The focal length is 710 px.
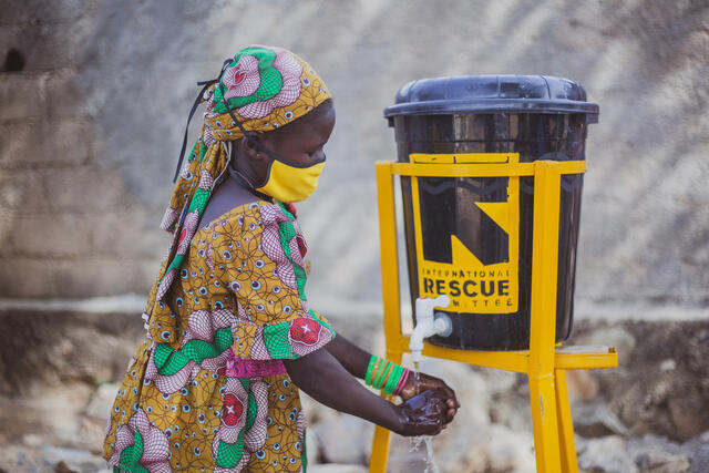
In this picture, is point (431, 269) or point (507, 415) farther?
point (507, 415)

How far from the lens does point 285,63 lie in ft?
5.30

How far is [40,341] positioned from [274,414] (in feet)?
8.00

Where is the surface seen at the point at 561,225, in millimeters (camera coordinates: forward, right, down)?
(1951, 567, -30)

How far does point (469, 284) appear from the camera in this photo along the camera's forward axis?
1937 mm

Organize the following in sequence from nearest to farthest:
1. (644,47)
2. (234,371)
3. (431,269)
(234,371) → (431,269) → (644,47)

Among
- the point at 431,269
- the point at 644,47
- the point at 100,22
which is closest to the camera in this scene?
the point at 431,269

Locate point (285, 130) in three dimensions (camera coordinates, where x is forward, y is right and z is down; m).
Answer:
(1.64, -0.16, -0.25)

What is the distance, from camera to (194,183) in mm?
1785

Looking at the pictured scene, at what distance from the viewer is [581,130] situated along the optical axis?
1.94 metres

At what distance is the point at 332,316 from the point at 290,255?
5.71ft

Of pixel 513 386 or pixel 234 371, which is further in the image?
pixel 513 386

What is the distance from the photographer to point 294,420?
180cm

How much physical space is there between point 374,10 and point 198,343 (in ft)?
6.50

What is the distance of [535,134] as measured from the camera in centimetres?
185

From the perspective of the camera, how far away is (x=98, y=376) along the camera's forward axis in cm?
369

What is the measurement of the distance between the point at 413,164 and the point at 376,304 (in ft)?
4.79

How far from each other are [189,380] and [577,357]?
1075 millimetres

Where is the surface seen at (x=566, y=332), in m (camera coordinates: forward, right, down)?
(2.10, 0.63, 0.29)

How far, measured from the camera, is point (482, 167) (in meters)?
1.85

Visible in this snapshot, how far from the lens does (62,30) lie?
11.5 feet

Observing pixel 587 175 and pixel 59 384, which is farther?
pixel 59 384

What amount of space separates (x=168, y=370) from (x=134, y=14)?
90.2 inches
